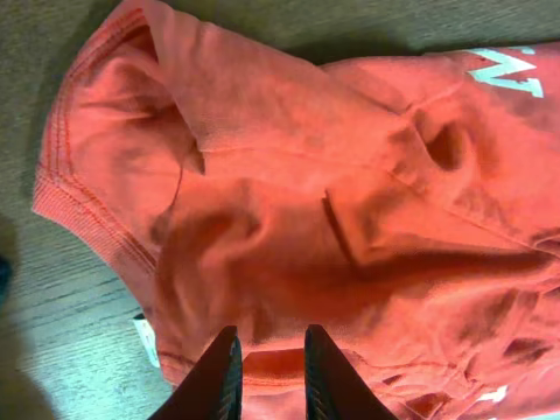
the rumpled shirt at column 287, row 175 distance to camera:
0.154 meters
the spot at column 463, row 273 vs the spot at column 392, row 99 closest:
The spot at column 392, row 99
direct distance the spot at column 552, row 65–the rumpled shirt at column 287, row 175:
0.131 meters
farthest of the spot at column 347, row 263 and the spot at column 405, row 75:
The spot at column 347, row 263
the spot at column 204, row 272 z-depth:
0.170 meters
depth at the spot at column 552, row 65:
0.169 meters
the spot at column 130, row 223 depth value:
0.184 meters
